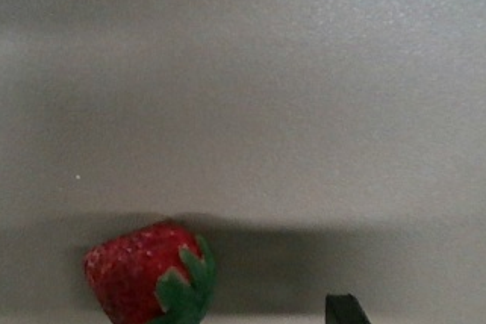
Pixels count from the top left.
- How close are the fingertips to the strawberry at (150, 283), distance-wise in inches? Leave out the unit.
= 0.7
